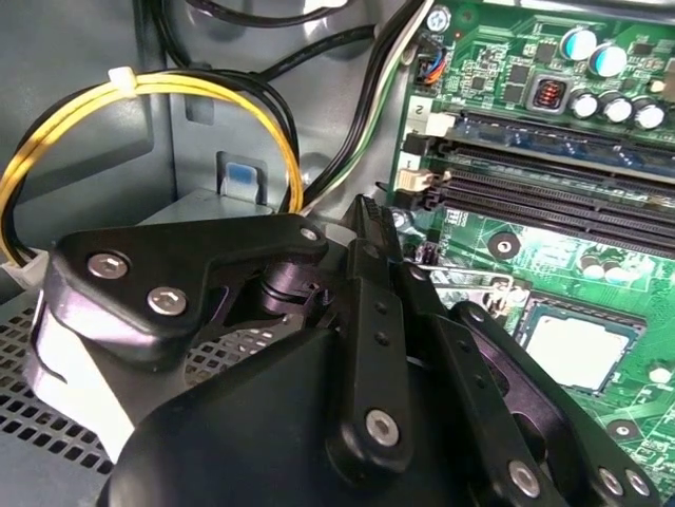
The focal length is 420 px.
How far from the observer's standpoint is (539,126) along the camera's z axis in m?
0.135

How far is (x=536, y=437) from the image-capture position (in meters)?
0.095

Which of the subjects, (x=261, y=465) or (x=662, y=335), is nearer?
(x=261, y=465)

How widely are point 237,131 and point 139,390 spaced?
14.6cm

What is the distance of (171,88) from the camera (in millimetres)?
104

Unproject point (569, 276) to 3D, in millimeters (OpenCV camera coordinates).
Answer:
(91, 10, 162)

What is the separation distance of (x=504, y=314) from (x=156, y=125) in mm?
175

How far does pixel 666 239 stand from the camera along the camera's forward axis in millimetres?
140

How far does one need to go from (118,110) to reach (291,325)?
0.387 ft

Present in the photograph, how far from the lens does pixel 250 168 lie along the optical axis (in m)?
0.194

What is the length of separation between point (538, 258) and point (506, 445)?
4.29 inches

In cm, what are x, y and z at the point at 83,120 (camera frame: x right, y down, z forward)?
(-9.2, -4.7, 15.0)

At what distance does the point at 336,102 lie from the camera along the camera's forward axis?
0.551ft

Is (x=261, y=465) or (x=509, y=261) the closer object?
(x=261, y=465)

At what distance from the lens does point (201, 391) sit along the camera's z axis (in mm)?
62

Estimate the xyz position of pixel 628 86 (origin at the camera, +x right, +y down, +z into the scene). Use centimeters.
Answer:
(8.9, -5.0, 12.6)

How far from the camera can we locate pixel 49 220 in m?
0.152

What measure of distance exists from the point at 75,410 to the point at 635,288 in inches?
7.08

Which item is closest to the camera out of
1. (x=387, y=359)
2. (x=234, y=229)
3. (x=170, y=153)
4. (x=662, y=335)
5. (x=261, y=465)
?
(x=261, y=465)

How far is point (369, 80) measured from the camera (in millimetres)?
147

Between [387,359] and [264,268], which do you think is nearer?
[387,359]

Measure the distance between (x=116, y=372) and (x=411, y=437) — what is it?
0.154ft

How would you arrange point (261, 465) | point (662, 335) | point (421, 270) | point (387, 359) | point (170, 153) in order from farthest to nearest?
point (170, 153), point (662, 335), point (421, 270), point (387, 359), point (261, 465)
